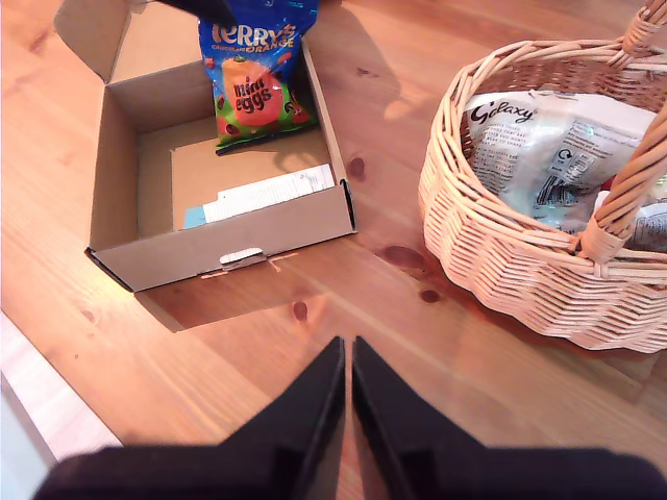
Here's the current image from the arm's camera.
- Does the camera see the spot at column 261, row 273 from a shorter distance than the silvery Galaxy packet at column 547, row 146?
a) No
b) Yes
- a
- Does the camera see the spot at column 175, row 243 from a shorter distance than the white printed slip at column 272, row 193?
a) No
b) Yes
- b
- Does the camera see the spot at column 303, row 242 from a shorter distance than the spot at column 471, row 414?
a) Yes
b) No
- b
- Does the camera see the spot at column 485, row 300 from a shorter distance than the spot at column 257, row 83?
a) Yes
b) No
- a
